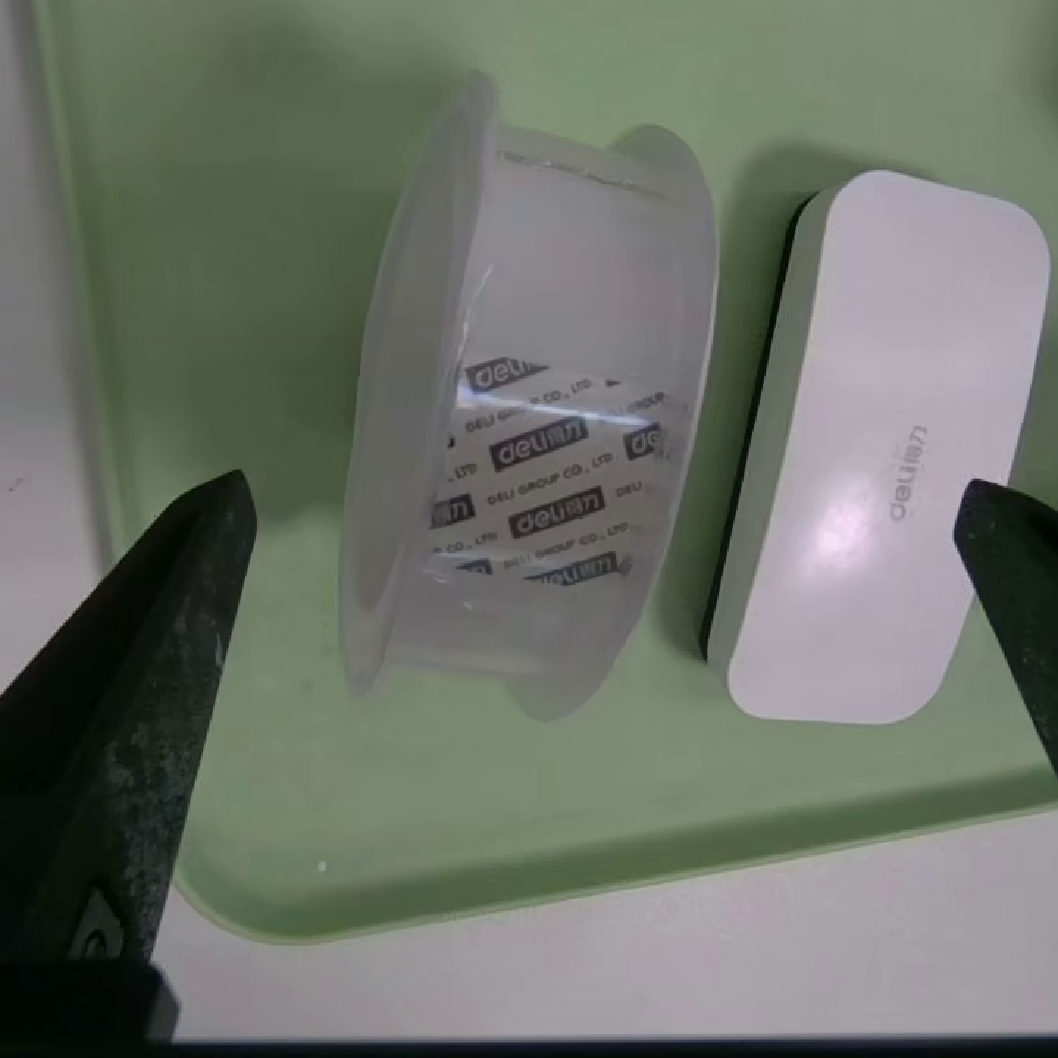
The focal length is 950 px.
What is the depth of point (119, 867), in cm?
8.0
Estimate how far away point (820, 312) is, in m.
0.207
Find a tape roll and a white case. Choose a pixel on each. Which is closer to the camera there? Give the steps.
Tape roll: pixel (519, 441), depth ≈ 12.4 cm
White case: pixel (885, 441), depth ≈ 21.5 cm
Depths: 12.4 < 21.5
Answer: tape roll
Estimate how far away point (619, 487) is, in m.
0.130
